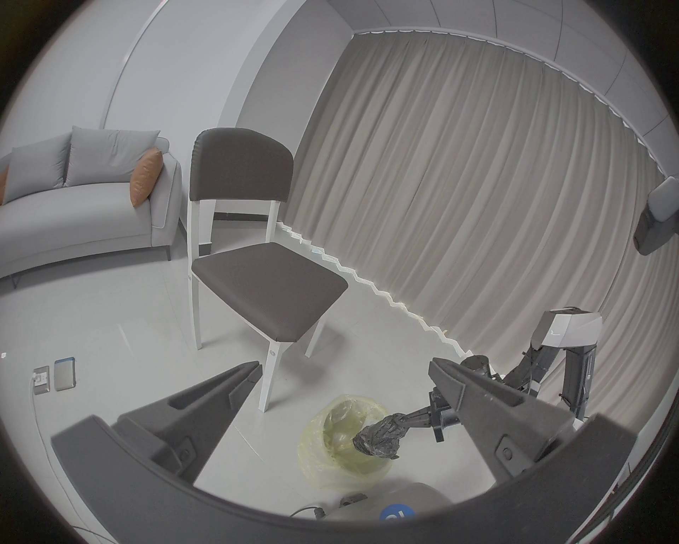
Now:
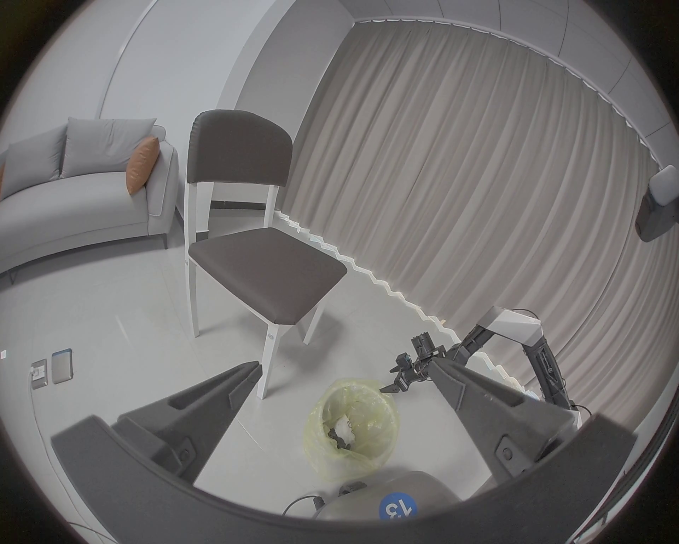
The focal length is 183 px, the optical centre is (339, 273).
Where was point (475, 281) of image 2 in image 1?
[476, 291]
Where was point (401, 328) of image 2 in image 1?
[403, 340]
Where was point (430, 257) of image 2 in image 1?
[431, 268]
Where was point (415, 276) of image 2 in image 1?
[417, 287]
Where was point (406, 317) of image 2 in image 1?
[408, 328]
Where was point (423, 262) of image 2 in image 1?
[424, 273]
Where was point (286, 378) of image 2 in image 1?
[287, 391]
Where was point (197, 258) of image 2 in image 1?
[199, 274]
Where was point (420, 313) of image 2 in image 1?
[422, 324]
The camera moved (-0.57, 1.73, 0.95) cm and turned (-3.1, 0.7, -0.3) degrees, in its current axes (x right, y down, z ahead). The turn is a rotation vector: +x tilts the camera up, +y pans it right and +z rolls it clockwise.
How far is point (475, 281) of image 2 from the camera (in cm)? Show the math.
Match in image 1: (476, 291)
Lens distortion: too large to triangulate
Depth ≈ 125.5 cm
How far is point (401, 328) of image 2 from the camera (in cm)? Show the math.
Match in image 1: (403, 340)
Lens distortion: small
Without the rotation = (403, 340) rotated by (3.1, -0.7, 0.3) degrees = (399, 329)
Parallax in x = 399 − 401 = -2 px, too small to triangulate
Depth ≈ 124.4 cm
